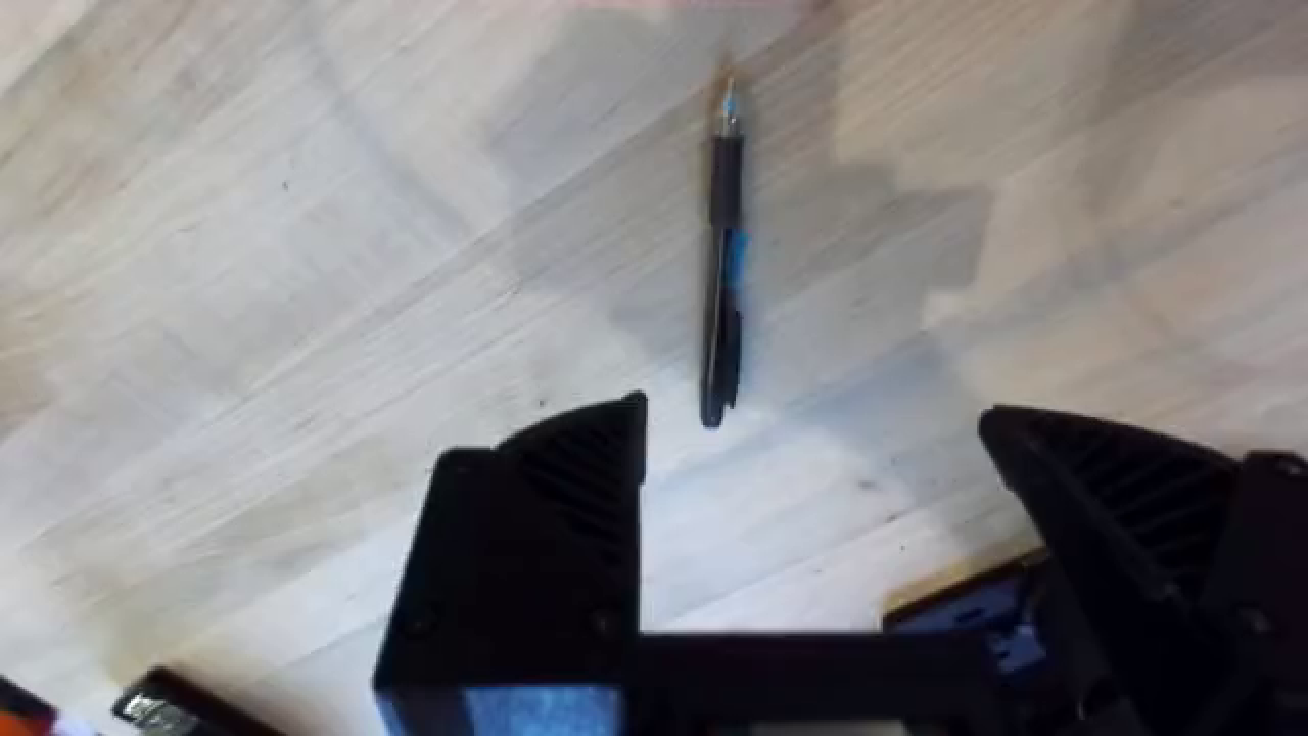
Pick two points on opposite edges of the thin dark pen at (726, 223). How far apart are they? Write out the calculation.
Physical span ≈ 13.9 cm
Edge pixels: (718, 426), (733, 85)
Span in pixels = sqrt((733 - 718)^2 + (426 - 85)^2) = 341 px
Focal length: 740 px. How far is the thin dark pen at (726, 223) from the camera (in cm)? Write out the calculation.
Distance = focal length * physical span / span in pixels = 740 * 13.9 / 341 = 30.2 cm
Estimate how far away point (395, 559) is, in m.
0.373
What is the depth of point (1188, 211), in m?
0.293
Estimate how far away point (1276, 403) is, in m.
0.337
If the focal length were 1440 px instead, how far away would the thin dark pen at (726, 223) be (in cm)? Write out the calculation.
Distance = focal length * physical span / span in pixels = 1440 * 13.9 / 341 = 58.7 cm
